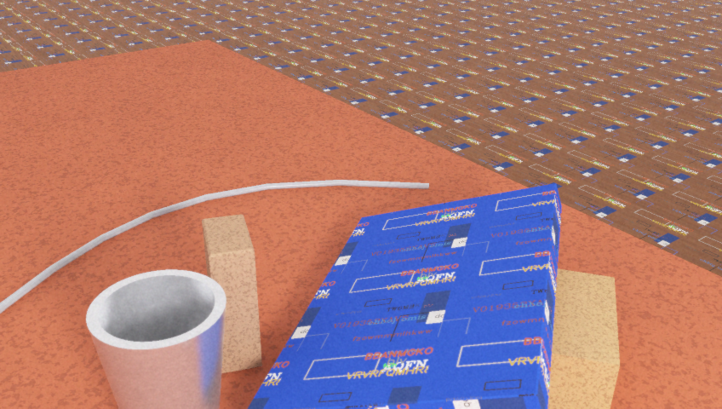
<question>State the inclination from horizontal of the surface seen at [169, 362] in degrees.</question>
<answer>83°</answer>
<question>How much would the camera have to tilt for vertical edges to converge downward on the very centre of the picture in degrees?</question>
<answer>63°</answer>
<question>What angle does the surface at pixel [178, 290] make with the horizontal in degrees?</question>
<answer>83°</answer>
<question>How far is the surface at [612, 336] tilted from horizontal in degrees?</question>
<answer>0°</answer>
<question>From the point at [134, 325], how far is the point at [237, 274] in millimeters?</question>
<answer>42mm</answer>
